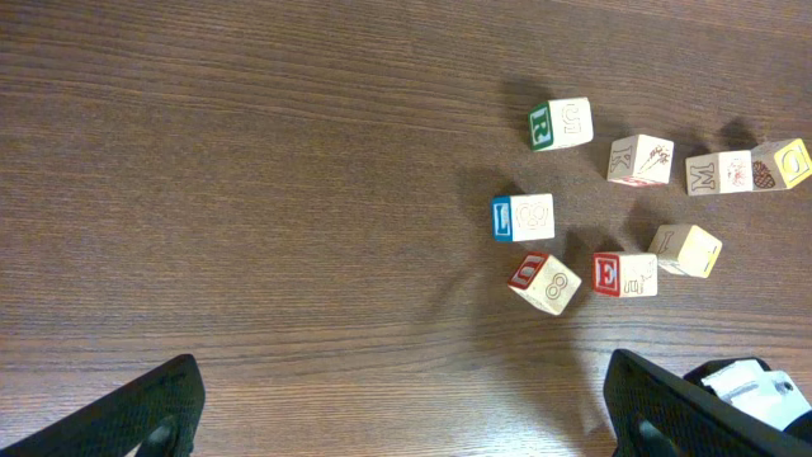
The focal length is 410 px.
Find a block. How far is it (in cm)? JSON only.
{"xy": [546, 281], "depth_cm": 27.4}
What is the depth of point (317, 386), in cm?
27.4
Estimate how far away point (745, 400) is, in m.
0.221
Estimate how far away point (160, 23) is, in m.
0.254
